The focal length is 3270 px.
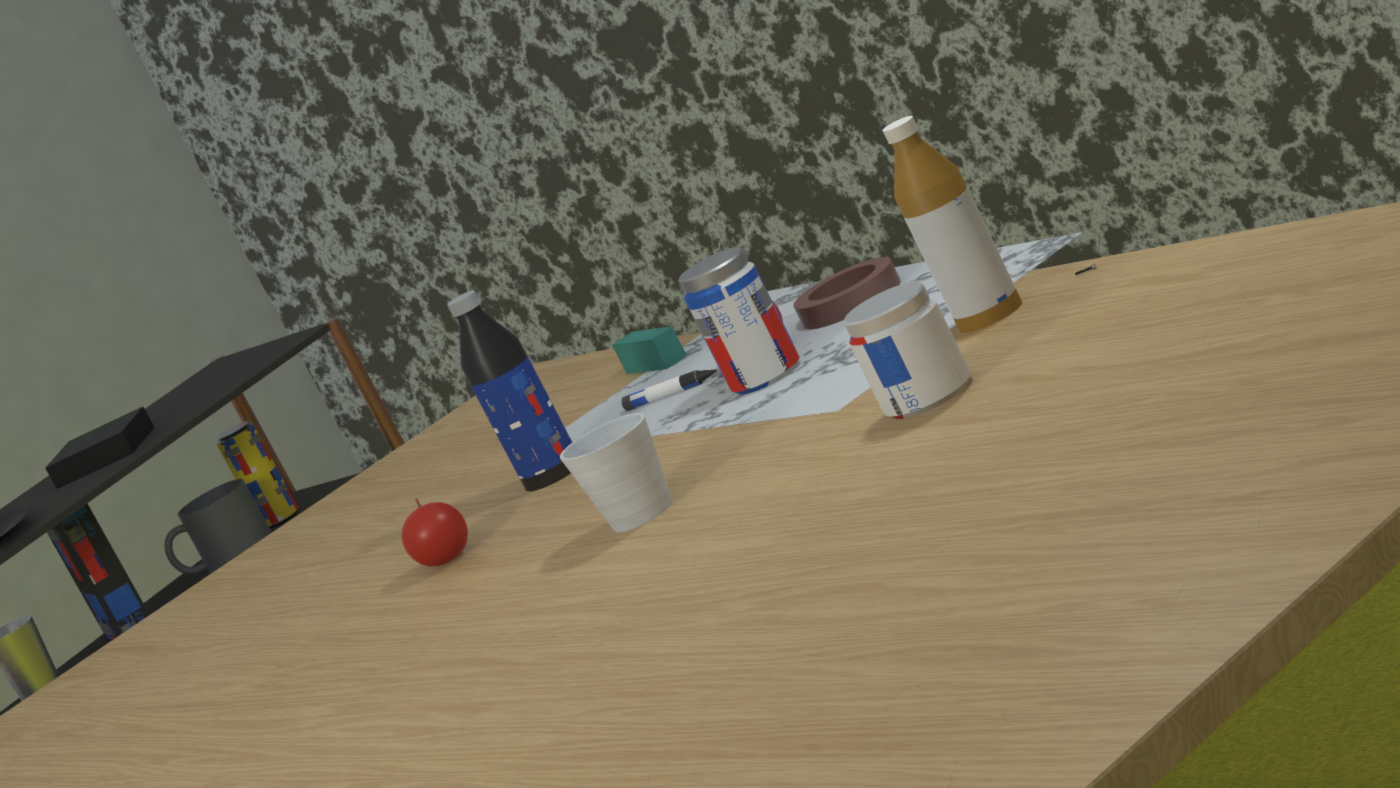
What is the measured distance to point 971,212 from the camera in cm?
296.8

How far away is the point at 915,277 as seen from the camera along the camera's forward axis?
3.294m

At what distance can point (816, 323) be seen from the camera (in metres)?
3.286

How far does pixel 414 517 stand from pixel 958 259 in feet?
1.881

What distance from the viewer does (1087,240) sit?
5.836 m

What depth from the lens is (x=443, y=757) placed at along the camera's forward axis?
2547 millimetres

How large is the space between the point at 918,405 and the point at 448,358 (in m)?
4.129

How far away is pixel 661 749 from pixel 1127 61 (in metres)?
3.481

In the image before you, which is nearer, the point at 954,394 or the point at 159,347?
the point at 954,394

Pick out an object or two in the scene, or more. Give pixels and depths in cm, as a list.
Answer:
- jar [906, 350]: 279.4 cm
- block [649, 350]: 344.7 cm

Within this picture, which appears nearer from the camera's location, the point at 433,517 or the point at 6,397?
the point at 433,517

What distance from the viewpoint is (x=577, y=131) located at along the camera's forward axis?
20.932ft

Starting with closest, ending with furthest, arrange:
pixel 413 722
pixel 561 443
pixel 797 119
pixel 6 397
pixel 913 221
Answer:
pixel 413 722
pixel 913 221
pixel 561 443
pixel 797 119
pixel 6 397

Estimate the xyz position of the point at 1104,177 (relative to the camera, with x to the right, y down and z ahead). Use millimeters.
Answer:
(712, -381, 5753)

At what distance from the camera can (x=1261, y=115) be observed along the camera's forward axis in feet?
18.112

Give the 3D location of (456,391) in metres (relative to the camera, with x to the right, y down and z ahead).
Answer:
(-0.514, -0.005, 6.906)

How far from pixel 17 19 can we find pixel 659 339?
11.980ft

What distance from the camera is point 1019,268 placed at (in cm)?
312.6
